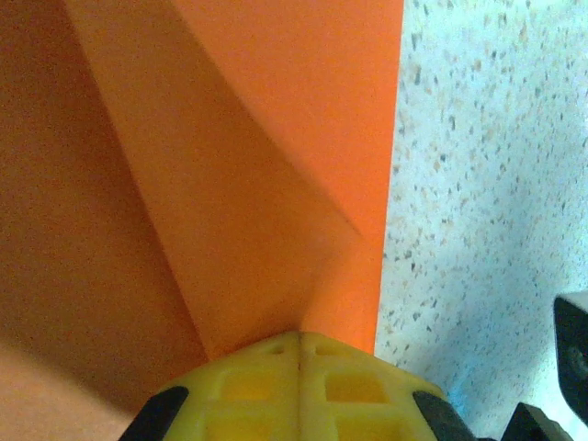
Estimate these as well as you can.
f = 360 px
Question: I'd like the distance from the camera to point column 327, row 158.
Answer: 8.6 cm

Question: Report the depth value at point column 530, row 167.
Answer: 14.5 cm

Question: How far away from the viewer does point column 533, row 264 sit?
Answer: 17.2 cm

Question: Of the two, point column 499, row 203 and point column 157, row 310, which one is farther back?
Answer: Point column 499, row 203

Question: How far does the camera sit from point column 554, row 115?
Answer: 14.5 cm

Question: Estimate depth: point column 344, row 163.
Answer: 8.9 cm

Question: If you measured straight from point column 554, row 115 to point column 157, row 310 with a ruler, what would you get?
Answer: 16.5 cm

